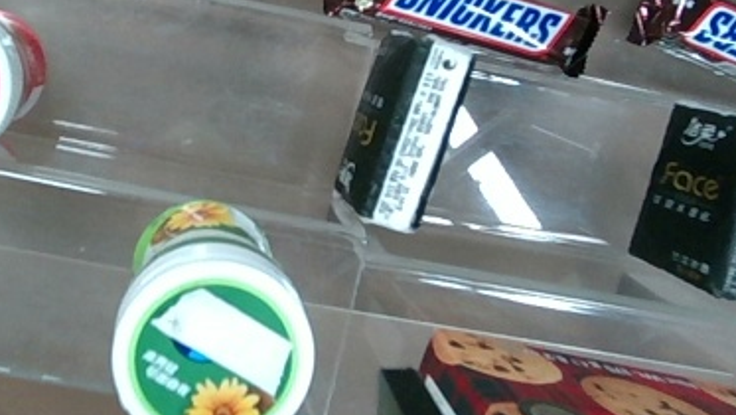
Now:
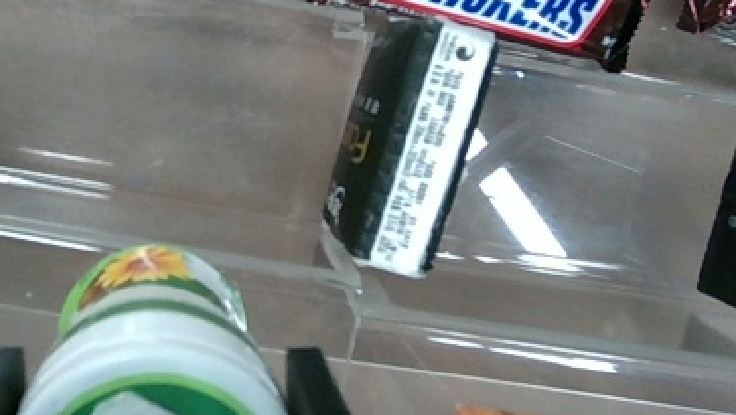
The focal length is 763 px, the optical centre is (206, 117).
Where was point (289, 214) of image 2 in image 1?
[304, 184]
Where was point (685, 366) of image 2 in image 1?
[607, 305]
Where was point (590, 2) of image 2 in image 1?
[556, 19]
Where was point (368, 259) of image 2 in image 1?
[371, 218]
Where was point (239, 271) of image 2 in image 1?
[271, 223]
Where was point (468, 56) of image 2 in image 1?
[452, 66]
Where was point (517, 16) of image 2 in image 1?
[496, 28]
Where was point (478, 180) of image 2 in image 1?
[465, 163]
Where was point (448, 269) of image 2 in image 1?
[435, 231]
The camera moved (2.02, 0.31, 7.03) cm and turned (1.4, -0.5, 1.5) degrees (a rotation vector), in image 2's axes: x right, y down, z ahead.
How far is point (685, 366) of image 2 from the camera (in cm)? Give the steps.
Same point in image 1: (607, 305)
Lens distortion: small
Without the rotation = (607, 305) rotated by (-1.4, 0.5, -1.5) degrees = (623, 315)
Disparity in x = 623 − 685 = -62 px
Pixels from centre = 623 − 206 = 417 px
Depth = (focal length × move right − pixels from centre × move ahead) ÷ disparity = (763 × 2.02 − 417 × 7.03) ÷ (-62) = (1541.26 − 2931.51) ÷ (-62) = -1390.25 ÷ (-62) = 22.4 cm
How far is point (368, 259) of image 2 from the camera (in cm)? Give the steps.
Same point in image 1: (371, 218)
Lens distortion: small
Without the rotation = (371, 218) rotated by (-1.4, 0.5, -1.5) degrees = (381, 233)
Disparity in y = 233 − 259 = -26 px
Pixels from centre = 233 − 117 = 116 px
Depth = (focal length × move down − pixels from centre × move ahead) ÷ disparity = (763 × 0.31 − 116 × 7.03) ÷ (-26) = (236.53 − 815.48) ÷ (-26) = -578.95 ÷ (-26) = 22.3 cm
